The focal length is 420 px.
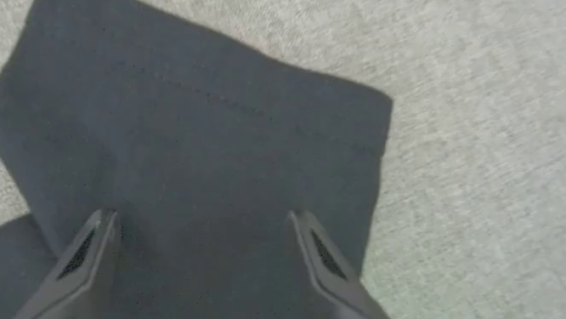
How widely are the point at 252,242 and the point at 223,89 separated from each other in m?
0.043

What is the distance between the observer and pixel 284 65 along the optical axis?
12.4 centimetres

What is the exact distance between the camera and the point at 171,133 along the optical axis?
11.2 cm

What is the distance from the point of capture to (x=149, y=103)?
11.1cm

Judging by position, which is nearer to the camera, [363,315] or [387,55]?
[363,315]

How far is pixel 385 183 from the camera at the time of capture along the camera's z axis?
12.6cm

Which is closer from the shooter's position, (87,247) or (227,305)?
(87,247)

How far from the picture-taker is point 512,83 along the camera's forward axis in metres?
0.146

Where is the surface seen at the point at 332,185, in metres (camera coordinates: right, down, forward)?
(0.013, 0.007, 0.121)

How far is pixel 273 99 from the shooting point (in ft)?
0.397

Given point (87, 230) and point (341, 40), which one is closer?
point (87, 230)

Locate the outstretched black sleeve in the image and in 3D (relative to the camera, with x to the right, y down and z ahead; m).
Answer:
(206,110), at (-0.022, -0.014, 0.115)

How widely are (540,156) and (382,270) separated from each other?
6.3cm

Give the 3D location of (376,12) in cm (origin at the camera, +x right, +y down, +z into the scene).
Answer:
(2.8, -4.6, 13.9)

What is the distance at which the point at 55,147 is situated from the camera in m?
0.102

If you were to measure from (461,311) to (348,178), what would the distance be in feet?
0.156

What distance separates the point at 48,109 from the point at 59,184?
0.070 ft

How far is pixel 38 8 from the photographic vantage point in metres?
0.108
